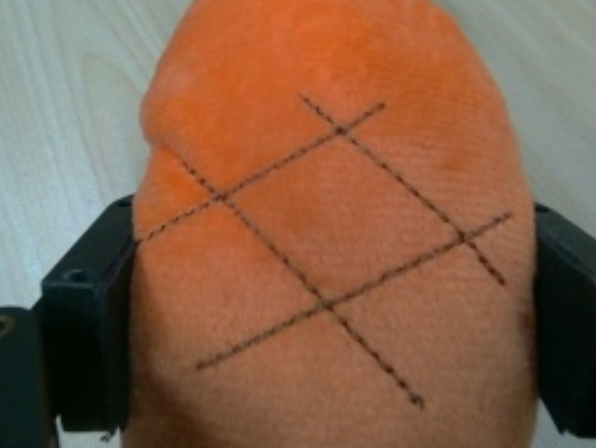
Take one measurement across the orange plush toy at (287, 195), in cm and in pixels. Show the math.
Real size: about 6.0 cm
Edges: (139, 195), (529, 195)
Size in the image = 529 - 139 = 390 px
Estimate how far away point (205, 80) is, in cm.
7.9
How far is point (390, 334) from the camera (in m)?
0.066
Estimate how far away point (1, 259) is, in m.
0.137
